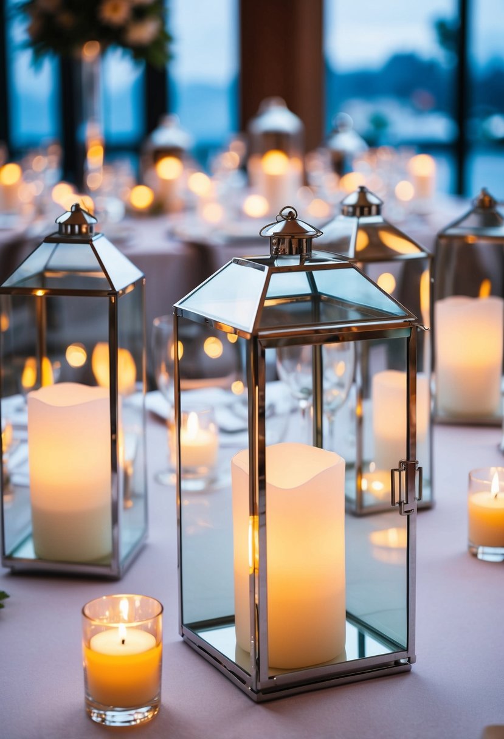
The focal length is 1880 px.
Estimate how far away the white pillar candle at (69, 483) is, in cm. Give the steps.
Edge pixels: (68, 382), (71, 562)
Real span ≈ 15.3 cm
Span in the image = √((71 − 68)² + (562 − 382)²) = 180 px
Distance from the camera = focal length × real span ÷ span in the image = 1880 × 15.3 ÷ 180 = 159.8 cm
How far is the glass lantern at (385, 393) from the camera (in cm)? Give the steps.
Edge pixels: (348, 195), (385, 511)
Real span ≈ 29.2 cm
Span in the image = √((385 − 348)² + (511 − 195)²) = 318 px
Distance from the camera = focal length × real span ÷ span in the image = 1880 × 29.2 ÷ 318 = 172.6 cm
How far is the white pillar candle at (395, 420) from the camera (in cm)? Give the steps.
Edge pixels: (390, 370), (390, 470)
Real span ≈ 9.1 cm
Span in the image = 470 − 370 = 100 px
Distance from the camera = focal length × real span ÷ span in the image = 1880 × 9.1 ÷ 100 = 171.1 cm
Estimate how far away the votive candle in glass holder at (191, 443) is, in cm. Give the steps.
Edge pixels: (191, 407), (196, 490)
Real span ≈ 7.9 cm
Span in the image = √((196 − 191)² + (490 − 407)²) = 83 px
Distance from the camera = focal length × real span ÷ span in the image = 1880 × 7.9 ÷ 83 = 178.9 cm
